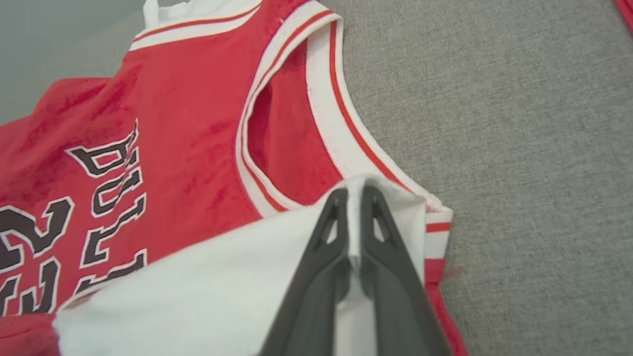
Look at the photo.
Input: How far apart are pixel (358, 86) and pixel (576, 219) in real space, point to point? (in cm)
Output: approximately 12.0 cm
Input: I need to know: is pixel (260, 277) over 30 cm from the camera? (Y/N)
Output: N
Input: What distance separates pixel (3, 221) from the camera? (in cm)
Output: approximately 25.0 cm
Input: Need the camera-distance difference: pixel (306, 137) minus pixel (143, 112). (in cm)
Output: approximately -5.0 cm
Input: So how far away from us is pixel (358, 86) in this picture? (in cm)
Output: approximately 19.0 cm
